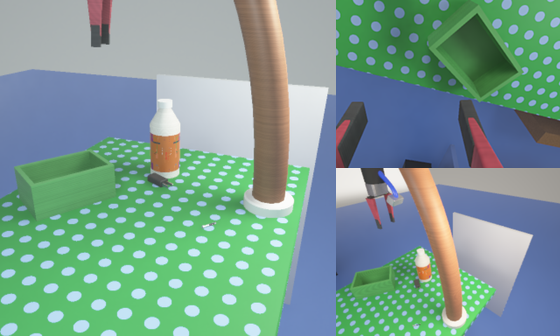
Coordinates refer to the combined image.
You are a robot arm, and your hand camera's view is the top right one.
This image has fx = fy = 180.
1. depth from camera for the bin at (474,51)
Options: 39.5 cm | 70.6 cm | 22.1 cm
39.5 cm
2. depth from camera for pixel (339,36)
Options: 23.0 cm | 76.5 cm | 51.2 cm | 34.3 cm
34.3 cm
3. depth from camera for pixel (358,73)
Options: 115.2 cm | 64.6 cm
115.2 cm
